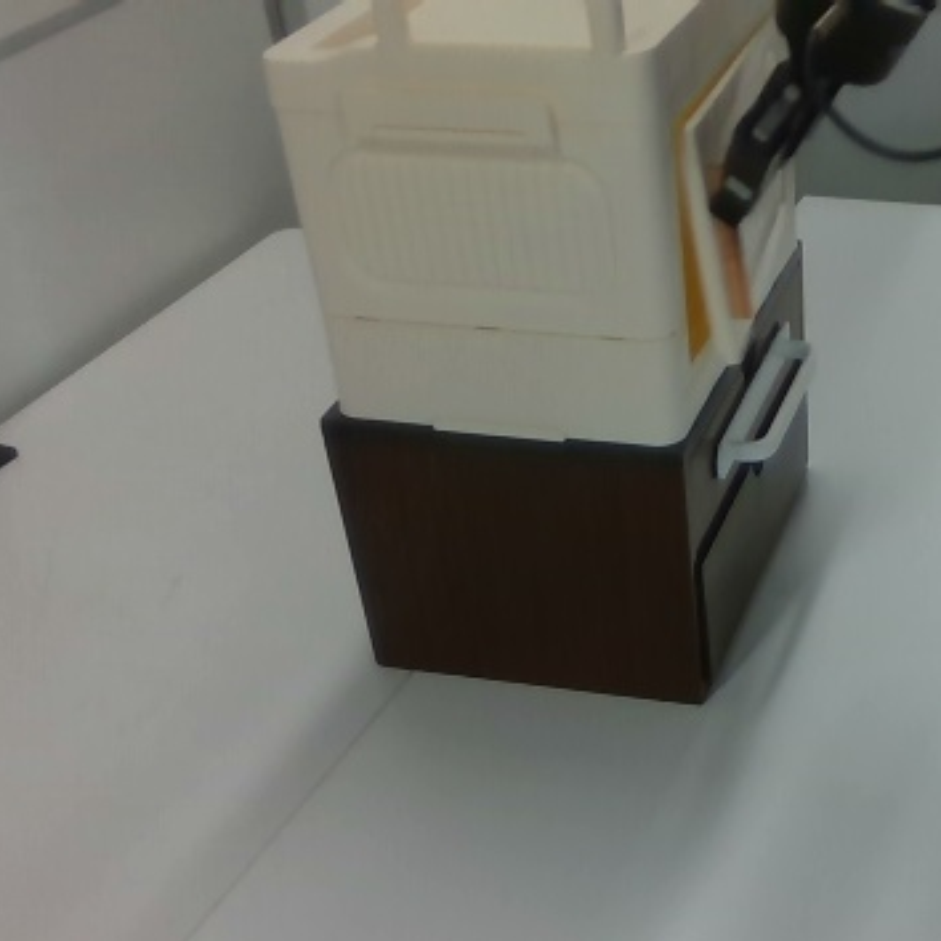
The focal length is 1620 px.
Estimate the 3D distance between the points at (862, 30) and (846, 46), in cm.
1.2
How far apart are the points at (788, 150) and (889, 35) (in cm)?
9.6
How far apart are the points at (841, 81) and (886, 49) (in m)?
0.03
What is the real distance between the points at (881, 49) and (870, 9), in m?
0.02
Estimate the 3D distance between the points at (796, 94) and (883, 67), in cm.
4.9
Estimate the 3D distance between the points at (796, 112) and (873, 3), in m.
0.07
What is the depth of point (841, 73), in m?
0.88
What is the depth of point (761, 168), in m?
0.91
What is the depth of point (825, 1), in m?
0.85
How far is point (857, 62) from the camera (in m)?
0.87
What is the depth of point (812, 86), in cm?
88.5
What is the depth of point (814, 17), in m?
0.86
